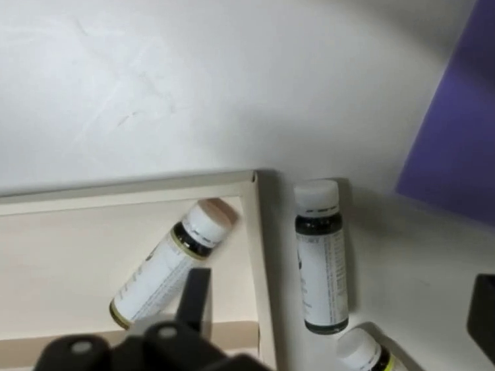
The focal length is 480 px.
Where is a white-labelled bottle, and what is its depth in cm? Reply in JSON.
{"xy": [159, 277], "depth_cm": 24.3}
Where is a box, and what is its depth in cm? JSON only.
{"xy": [262, 270], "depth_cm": 24.1}
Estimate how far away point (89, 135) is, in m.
0.245
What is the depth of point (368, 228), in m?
0.256
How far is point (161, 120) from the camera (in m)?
0.241
